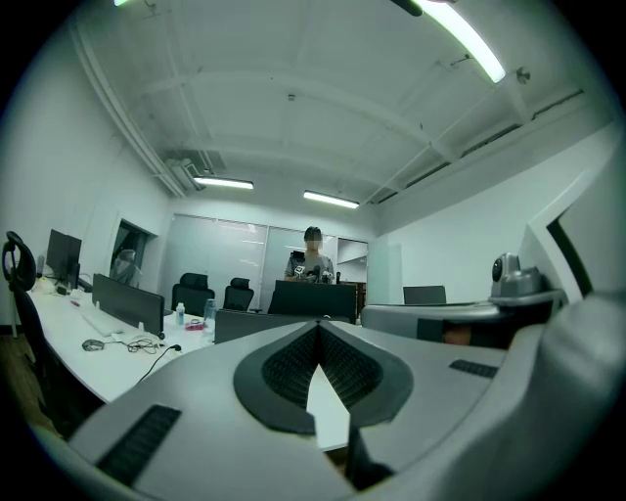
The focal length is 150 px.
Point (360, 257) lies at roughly 3.66 meters from the camera.
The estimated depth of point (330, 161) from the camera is 2.64 meters.
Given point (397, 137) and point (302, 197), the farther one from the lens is point (302, 197).
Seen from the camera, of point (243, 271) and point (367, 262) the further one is point (367, 262).
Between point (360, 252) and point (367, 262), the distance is 0.31 meters.
